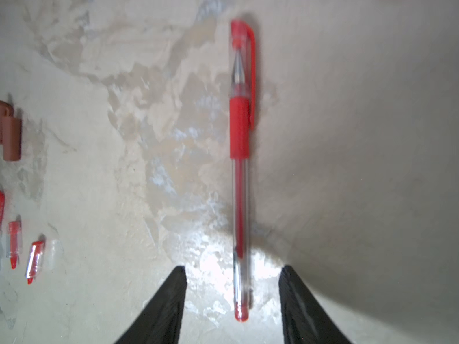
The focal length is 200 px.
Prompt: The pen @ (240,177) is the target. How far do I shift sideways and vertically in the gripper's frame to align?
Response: It's 0.1 inches to the right and 1.3 inches up in the gripper's frame.

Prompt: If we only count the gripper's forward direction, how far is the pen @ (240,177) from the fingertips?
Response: Close to 1.4 inches.

